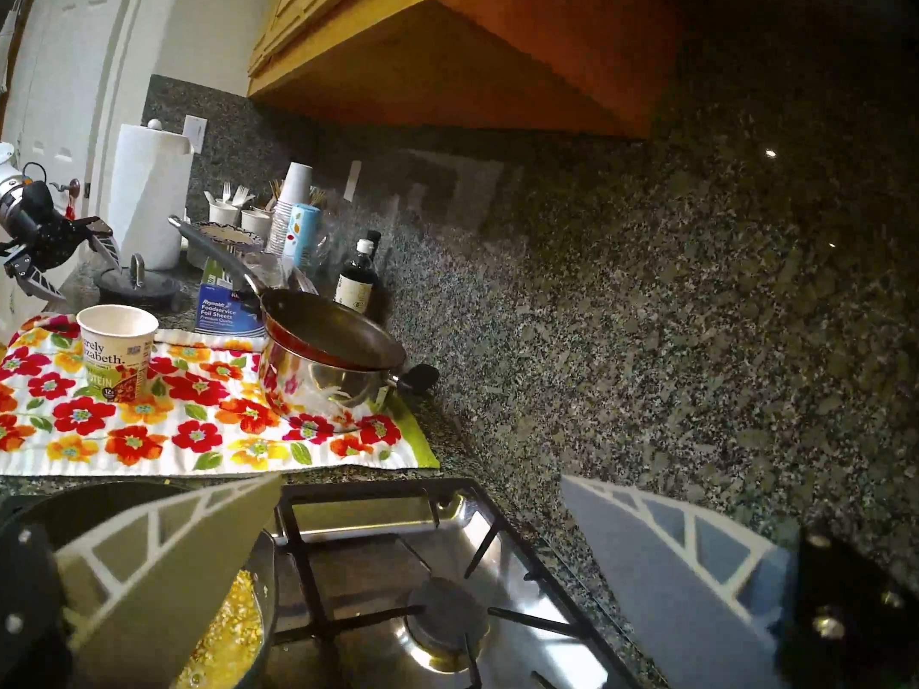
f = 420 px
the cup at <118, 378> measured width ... 7 cm
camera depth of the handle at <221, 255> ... 56 cm
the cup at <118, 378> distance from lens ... 45 cm
